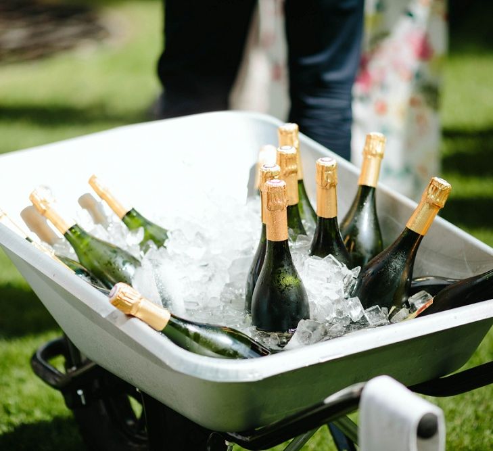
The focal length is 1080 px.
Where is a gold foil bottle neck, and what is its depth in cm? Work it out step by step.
Location: (138, 305)
Endpoints: (111, 289), (167, 323)
Apparent size = √((167 - 111)² + (323 - 289)²) = 66 px
Physical size ≈ 9.3 cm
Distance from the camera = focal length × physical size / apparent size = 1080 × 9.3 / 66 = 152.2 cm
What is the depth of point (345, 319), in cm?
171.9
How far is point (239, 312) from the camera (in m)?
1.849
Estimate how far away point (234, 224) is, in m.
2.017
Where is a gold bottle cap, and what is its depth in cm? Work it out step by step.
Location: (276, 209)
Endpoints: (274, 179), (277, 241)
Apparent size = √((277 - 274)² + (241 - 179)²) = 62 px
Physical size ≈ 9.4 cm
Distance from the camera = focal length × physical size / apparent size = 1080 × 9.4 / 62 = 163.7 cm
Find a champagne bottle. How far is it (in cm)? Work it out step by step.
Location: (186, 328)
Endpoints: (109, 295), (266, 355)
Apparent size = √((266 - 109)² + (355 - 295)²) = 168 px
Physical size ≈ 26.4 cm
Distance from the camera = focal length × physical size / apparent size = 1080 × 26.4 / 168 = 169.7 cm
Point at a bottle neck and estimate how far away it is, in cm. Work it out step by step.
Location: (423, 217)
Endpoints: (414, 230), (431, 203)
Apparent size = √((431 - 414)² + (230 - 203)²) = 32 px
Physical size ≈ 5.2 cm
Distance from the camera = focal length × physical size / apparent size = 1080 × 5.2 / 32 = 175.5 cm
